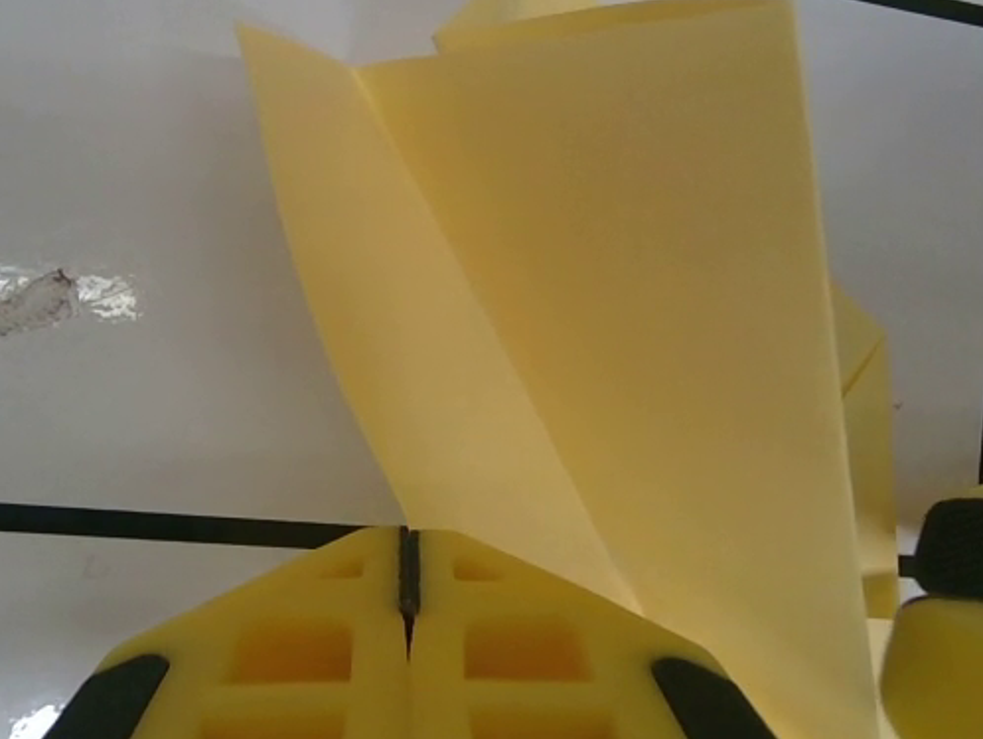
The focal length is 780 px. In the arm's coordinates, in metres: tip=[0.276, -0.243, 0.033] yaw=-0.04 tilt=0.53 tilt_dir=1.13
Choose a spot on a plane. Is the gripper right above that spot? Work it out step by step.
Plane: pixel (620, 301)
Where the gripper would land: (371, 513)
Offset right in the picture ≈ 0.042 m
Offset up in the picture ≈ 0.032 m
Picture right, in the arm's axes = (cos(yaw), sin(yaw)) = (cos(-0.04), sin(-0.04)) = (0.999, -0.040)
Picture up, in the arm's axes = (-sin(yaw), cos(yaw)) = (0.040, 0.999)
Move = offset right × picture right + offset up × picture up = 0.042 × (0.999, -0.040) + 0.032 × (0.040, 0.999) = (0.043, 0.030) m
Target = tip + move = (0.276, -0.243) + (0.043, 0.030) = (0.319, -0.213) m
Length of the move = √(0.043² + 0.030²) = 0.052 m
Lined up (within 0.02 m)? 0.052 ≥ 0.02, so no
